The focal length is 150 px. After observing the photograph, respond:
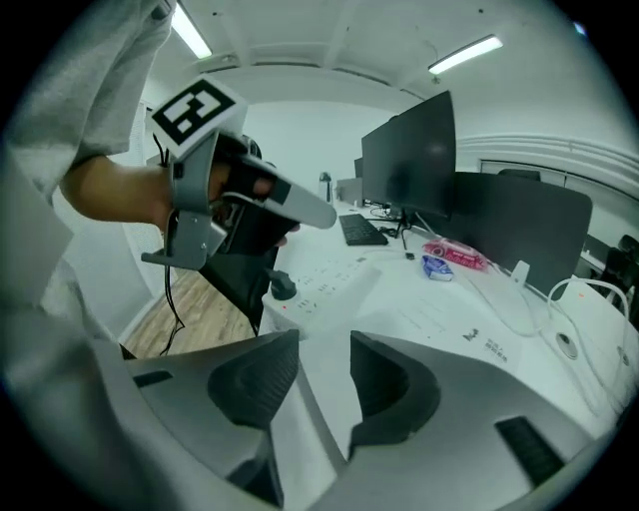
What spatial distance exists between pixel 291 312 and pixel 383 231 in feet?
1.609

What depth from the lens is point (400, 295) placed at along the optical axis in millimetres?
235

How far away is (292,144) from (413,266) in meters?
2.735

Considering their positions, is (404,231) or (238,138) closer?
(238,138)

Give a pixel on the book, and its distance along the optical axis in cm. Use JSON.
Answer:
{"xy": [439, 320], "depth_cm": 17.4}

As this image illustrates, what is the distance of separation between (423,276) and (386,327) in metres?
0.175

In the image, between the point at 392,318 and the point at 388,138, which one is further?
the point at 388,138

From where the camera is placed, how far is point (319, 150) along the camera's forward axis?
89.79 inches

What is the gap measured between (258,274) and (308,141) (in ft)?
8.917

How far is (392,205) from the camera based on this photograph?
0.592 metres

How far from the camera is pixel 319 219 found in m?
0.141

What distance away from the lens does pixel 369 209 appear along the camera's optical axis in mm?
1108

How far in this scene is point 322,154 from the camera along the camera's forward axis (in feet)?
7.604

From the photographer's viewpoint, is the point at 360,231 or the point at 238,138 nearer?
the point at 238,138

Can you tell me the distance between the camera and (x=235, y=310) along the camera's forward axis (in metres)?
1.300

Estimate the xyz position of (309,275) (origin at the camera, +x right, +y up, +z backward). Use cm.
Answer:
(-2.2, -3.2, -25.4)

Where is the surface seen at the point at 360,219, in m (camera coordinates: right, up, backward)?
(0.186, 0.181, -0.692)

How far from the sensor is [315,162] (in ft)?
7.696
